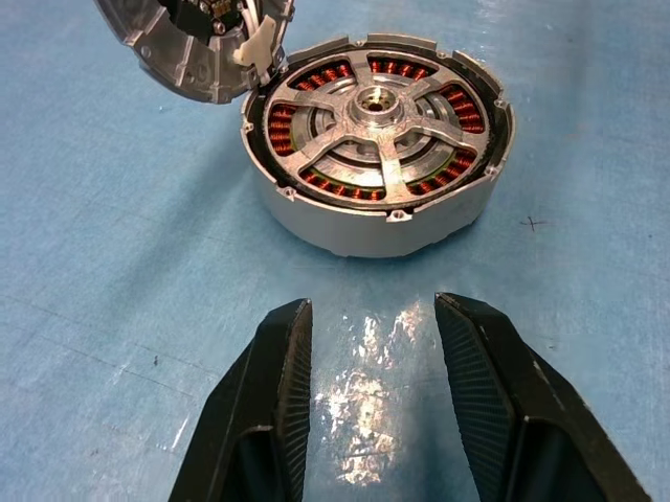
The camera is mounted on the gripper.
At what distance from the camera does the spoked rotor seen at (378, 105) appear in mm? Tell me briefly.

Its depth is about 141 mm.

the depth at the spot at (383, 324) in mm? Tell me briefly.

The camera is 132 mm from the spot at (383, 324).

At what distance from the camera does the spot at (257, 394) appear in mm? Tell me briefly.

Somewhere near 69 mm.

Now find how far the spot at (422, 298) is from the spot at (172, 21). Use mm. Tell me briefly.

Just about 109 mm.

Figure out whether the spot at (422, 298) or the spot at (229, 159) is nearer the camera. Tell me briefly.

the spot at (422, 298)

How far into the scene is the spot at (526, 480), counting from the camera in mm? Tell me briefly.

Roughly 67 mm.

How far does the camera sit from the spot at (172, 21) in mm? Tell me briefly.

The camera is 108 mm from the spot at (172, 21).

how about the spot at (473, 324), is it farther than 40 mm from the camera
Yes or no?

Yes

